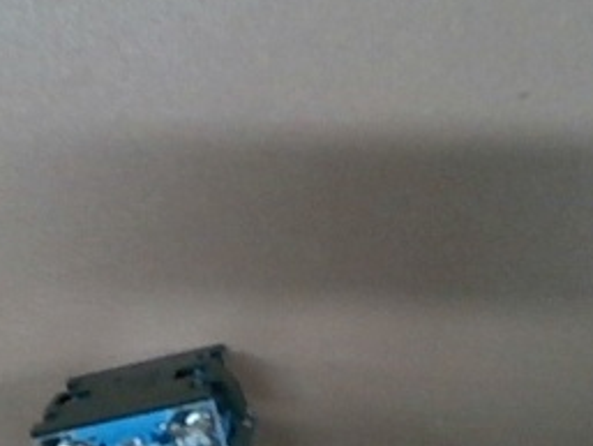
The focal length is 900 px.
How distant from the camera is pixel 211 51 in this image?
0.526 ft

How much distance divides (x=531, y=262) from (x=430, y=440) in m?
0.039

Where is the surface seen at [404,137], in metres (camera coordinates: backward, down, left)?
(-0.165, -0.015, -0.019)

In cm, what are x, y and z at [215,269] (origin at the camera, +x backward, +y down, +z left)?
(-16.9, 0.9, 1.5)

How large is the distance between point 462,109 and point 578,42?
0.073ft

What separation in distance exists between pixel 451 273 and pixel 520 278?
0.013m

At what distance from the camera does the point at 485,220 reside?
0.168 m

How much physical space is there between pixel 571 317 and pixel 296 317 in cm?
5.1

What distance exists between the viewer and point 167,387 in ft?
0.509

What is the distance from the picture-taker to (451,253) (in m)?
0.169

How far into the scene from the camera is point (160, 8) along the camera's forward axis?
15.9 centimetres

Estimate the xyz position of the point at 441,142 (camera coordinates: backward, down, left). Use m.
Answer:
(-0.165, -0.014, -0.026)

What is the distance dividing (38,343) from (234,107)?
2.36 inches

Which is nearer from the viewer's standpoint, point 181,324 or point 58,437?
point 58,437

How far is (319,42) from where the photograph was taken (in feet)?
0.526

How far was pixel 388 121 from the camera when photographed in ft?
0.537

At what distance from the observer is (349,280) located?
0.170 metres

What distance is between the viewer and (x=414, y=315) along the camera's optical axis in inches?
6.75

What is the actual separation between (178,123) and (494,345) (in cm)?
7.2

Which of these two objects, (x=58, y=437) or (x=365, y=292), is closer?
(x=58, y=437)
